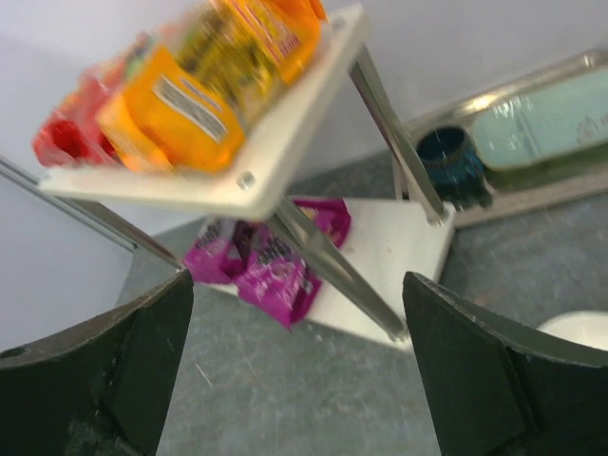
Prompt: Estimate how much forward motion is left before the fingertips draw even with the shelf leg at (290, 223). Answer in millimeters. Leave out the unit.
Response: 91

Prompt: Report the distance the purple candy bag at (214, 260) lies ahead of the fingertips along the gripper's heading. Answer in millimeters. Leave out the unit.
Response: 251

